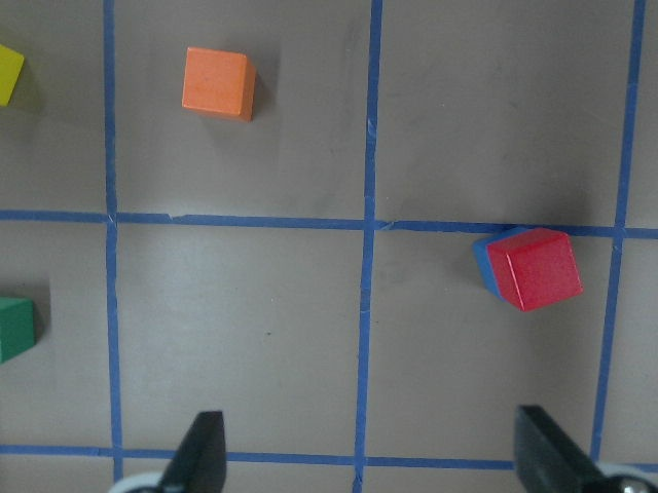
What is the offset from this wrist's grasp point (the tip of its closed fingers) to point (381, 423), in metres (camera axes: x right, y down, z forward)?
(0.036, 0.121, 0.316)

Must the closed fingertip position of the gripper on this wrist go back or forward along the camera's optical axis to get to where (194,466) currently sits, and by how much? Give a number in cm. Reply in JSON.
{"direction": "back", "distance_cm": 4.4}

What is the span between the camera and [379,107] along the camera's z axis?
0.44m

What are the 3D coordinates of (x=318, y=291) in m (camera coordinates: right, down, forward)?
(-0.016, 0.046, 0.460)

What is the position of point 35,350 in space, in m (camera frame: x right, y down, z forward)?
(-0.297, 0.107, 0.469)

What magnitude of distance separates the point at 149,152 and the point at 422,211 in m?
0.26

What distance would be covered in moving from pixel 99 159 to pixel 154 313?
0.16m

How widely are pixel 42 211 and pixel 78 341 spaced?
131mm

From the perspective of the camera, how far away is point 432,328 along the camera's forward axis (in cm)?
46.3

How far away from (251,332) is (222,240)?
0.09 meters

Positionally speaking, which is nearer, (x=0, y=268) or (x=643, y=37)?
(x=643, y=37)

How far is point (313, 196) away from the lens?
44.9 centimetres

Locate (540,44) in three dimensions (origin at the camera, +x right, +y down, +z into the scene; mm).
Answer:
(186, -181, 431)

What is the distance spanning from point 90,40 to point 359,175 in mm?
275

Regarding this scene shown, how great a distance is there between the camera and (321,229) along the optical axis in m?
0.45

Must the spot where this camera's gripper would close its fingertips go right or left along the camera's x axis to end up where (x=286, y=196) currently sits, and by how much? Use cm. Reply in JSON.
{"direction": "left", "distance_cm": 5.7}

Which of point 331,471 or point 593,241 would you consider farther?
point 331,471

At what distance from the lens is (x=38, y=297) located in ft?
1.52

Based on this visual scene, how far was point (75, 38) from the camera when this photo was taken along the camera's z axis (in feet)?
1.42

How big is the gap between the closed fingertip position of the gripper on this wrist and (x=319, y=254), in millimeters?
301

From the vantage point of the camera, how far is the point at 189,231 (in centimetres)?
45.4

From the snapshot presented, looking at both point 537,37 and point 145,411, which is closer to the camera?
point 537,37

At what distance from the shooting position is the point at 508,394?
1.545 ft

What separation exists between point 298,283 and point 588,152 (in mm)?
299

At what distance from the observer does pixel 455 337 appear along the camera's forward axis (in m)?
0.46
